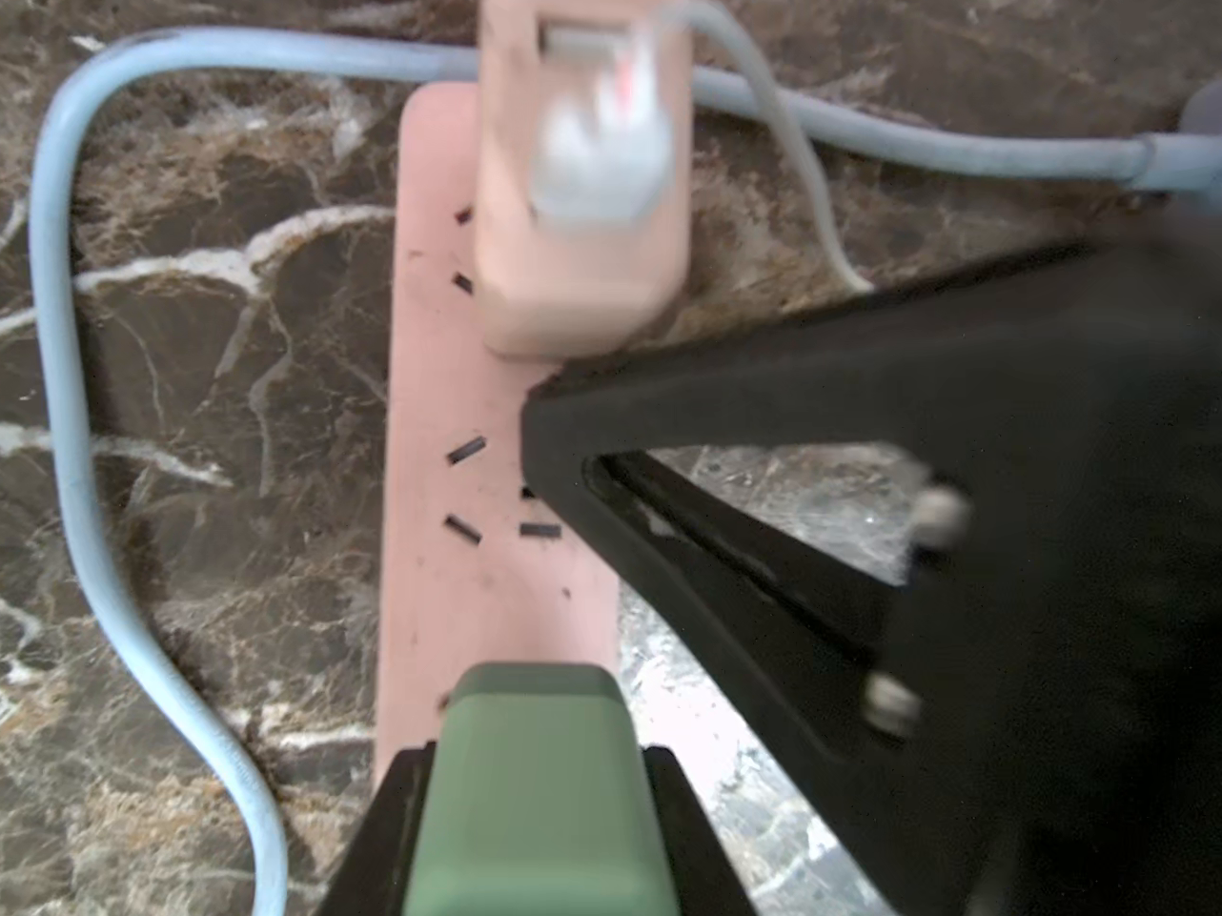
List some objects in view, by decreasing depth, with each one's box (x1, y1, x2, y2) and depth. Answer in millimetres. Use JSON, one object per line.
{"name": "pink power strip", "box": [374, 84, 618, 781], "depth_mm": 126}
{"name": "white plug", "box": [529, 32, 675, 231], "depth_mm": 75}

